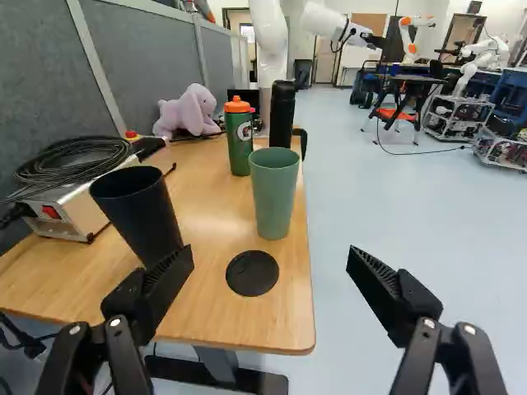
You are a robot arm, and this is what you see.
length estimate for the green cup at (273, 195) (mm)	183
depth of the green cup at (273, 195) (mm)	331
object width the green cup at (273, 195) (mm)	70
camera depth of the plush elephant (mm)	786
